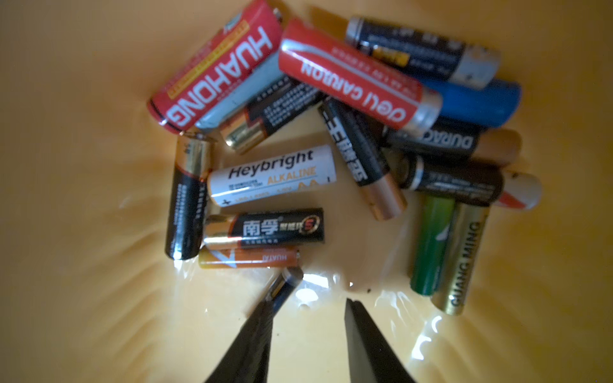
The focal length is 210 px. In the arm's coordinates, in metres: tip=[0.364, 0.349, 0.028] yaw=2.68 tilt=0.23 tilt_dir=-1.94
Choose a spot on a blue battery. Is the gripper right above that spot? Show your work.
Blue battery: at (486, 107)
Where the gripper would land: (307, 293)
Error right in the image ≈ 0.057 m
Error up in the image ≈ 0.080 m
Image right, in the arm's axes = (cos(yaw), sin(yaw)) = (cos(2.68), sin(2.68)) = (-0.895, 0.445)
Image up, in the arm's axes = (-sin(yaw), cos(yaw)) = (-0.445, -0.895)
Move = error right × image right + error up × image up = 0.057 × (-0.895, 0.445) + 0.080 × (-0.445, -0.895) = (-0.087, -0.046) m
New position = tip + move = (0.364, 0.349) + (-0.087, -0.046) = (0.277, 0.303) m
Distance to move = √((-0.087)² + (-0.046)²) = 0.098 m
Lined up (within 0.02 m)? 0.098 ≥ 0.02, so no
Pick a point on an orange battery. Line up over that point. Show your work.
Orange battery: at (267, 257)
Where the gripper would land: (307, 293)
Error right in the image ≈ -0.018 m
Error up in the image ≈ 0.023 m
Image right, in the arm's axes = (cos(yaw), sin(yaw)) = (cos(2.68), sin(2.68)) = (-0.895, 0.445)
Image up, in the arm's axes = (-sin(yaw), cos(yaw)) = (-0.445, -0.895)
Move = error right × image right + error up × image up = -0.018 × (-0.895, 0.445) + 0.023 × (-0.445, -0.895) = (0.006, -0.029) m
New position = tip + move = (0.364, 0.349) + (0.006, -0.029) = (0.370, 0.320) m
Distance to move = √(0.006² + (-0.029)²) = 0.030 m
Lined up already (within 0.02 m)? 0.030 ≥ 0.02, so no
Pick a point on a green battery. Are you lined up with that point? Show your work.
Green battery: at (439, 206)
Where the gripper would land: (307, 293)
Error right in the image ≈ 0.054 m
Error up in the image ≈ 0.045 m
Image right, in the arm's axes = (cos(yaw), sin(yaw)) = (cos(2.68), sin(2.68)) = (-0.895, 0.445)
Image up, in the arm's axes = (-sin(yaw), cos(yaw)) = (-0.445, -0.895)
Move = error right × image right + error up × image up = 0.054 × (-0.895, 0.445) + 0.045 × (-0.445, -0.895) = (-0.068, -0.016) m
New position = tip + move = (0.364, 0.349) + (-0.068, -0.016) = (0.296, 0.333) m
Distance to move = √((-0.068)² + (-0.016)²) = 0.070 m
Lined up (within 0.02 m)? 0.070 ≥ 0.02, so no
